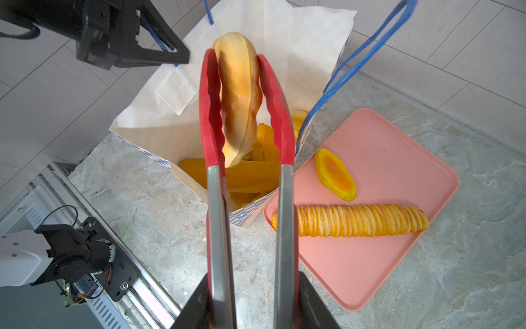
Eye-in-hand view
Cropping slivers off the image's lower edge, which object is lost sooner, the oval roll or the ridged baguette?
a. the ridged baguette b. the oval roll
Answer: a
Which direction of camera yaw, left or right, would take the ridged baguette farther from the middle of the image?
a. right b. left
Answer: b
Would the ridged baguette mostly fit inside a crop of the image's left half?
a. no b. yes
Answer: a
